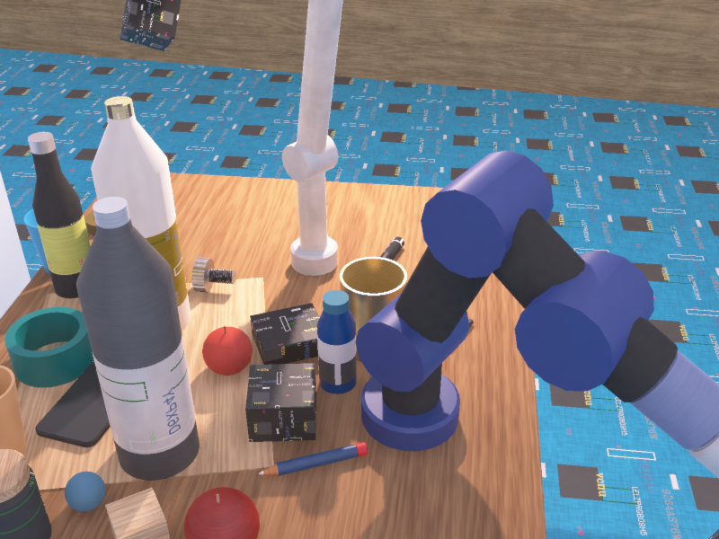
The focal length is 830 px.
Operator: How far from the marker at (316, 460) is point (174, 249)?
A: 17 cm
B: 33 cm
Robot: B
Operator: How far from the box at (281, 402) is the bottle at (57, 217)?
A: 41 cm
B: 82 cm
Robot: A
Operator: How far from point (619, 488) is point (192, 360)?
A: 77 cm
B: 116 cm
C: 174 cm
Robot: B
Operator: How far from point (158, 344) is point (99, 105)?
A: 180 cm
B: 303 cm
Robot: B
